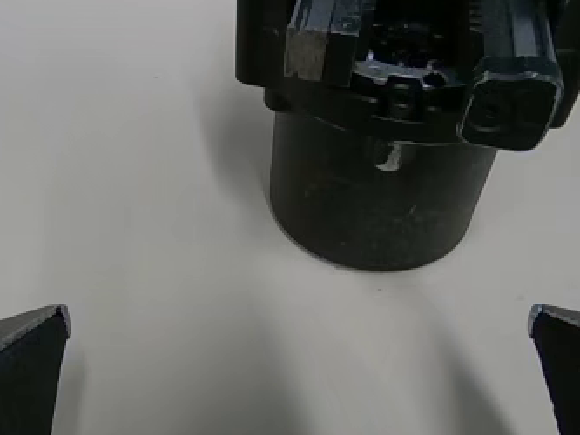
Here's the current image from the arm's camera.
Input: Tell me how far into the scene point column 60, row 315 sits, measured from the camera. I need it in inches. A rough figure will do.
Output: approximately 4 inches
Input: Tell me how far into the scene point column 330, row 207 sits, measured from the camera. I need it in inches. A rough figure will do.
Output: approximately 5 inches
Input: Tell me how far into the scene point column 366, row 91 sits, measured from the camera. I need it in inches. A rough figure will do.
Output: approximately 4 inches
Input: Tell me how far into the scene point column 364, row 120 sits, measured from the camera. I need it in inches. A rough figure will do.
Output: approximately 4 inches
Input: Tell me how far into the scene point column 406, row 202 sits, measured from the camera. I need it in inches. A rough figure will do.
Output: approximately 5 inches
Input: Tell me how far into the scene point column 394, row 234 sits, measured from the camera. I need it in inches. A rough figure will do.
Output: approximately 5 inches
